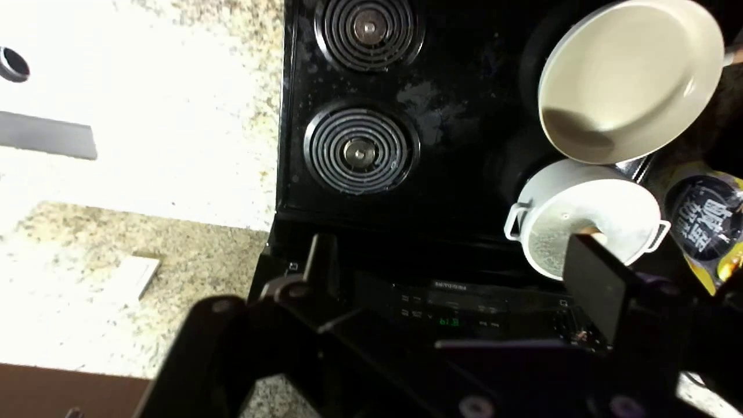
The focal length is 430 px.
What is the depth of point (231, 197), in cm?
99.1
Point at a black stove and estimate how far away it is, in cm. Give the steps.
Location: (414, 144)
Edges: (279, 131), (548, 163)
Size in pixels = √((548 - 279)² + (163 - 131)²) = 271 px
Actual size ≈ 55.3 cm
Depth = focal length · actual size / size in pixels = 430 · 55.3 / 271 = 87.7 cm
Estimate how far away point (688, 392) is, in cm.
87.5
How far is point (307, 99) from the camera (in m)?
0.80
